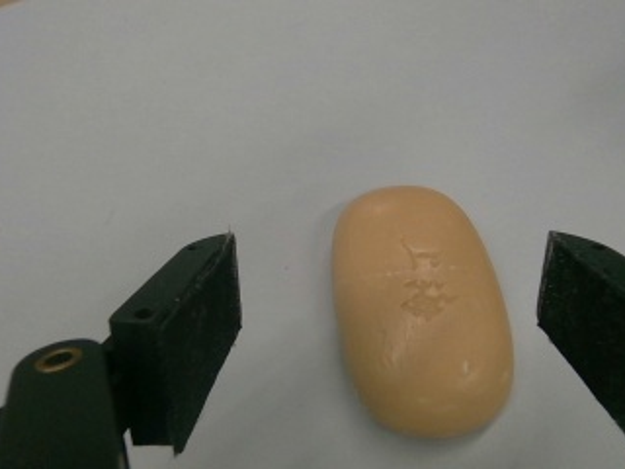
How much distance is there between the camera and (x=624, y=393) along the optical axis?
69 mm

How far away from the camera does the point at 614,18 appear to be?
25.5 centimetres

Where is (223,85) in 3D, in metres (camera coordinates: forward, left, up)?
(0.232, 0.047, 0.081)

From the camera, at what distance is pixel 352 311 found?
139 millimetres

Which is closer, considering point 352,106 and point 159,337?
point 159,337

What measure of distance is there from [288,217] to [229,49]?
12.4cm

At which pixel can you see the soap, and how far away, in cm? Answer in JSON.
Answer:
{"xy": [424, 311], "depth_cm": 13.2}

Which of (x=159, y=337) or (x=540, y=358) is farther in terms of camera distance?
(x=540, y=358)

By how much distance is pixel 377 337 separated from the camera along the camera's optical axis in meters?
0.13

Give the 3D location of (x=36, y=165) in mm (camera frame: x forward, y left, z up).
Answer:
(207, 128, 32)

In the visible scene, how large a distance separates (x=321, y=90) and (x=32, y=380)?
19.6 cm

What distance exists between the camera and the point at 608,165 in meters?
0.19

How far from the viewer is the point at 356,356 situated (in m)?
0.13

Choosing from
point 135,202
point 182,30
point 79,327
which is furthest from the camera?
point 182,30

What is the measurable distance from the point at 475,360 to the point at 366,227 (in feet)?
0.19

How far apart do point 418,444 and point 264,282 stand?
8.0 centimetres

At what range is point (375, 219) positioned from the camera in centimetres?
15.4

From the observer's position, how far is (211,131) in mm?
214
